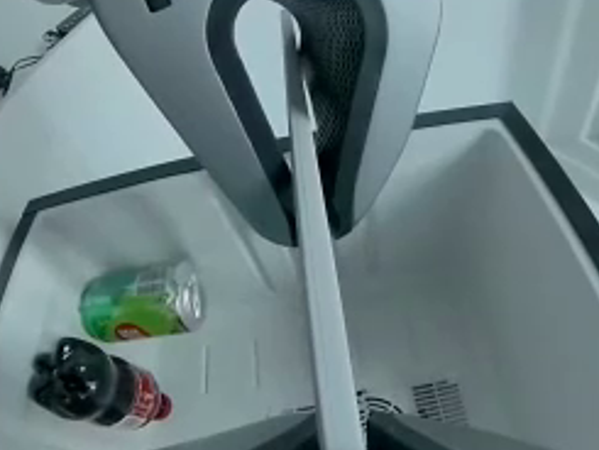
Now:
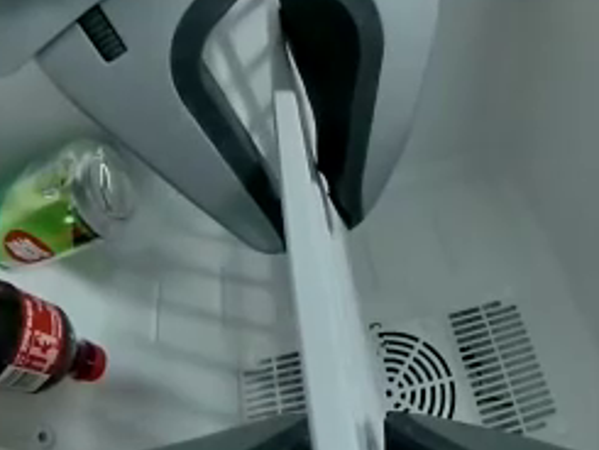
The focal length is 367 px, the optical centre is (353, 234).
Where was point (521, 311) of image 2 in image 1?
[461, 389]
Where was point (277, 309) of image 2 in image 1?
[294, 374]
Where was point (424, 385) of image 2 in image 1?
hidden
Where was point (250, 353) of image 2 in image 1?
[276, 404]
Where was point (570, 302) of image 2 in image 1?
[493, 385]
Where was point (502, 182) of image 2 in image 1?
[457, 295]
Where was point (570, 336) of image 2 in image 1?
[491, 407]
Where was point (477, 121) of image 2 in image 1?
[442, 257]
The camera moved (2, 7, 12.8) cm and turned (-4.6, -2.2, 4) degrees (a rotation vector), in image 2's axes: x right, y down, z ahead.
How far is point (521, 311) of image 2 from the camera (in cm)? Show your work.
Same point in image 1: (461, 389)
Lens distortion: too large to triangulate
Depth: about 23.8 cm
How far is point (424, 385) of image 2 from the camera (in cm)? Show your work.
Same point in image 1: hidden, so can't triangulate
Depth: about 22.1 cm
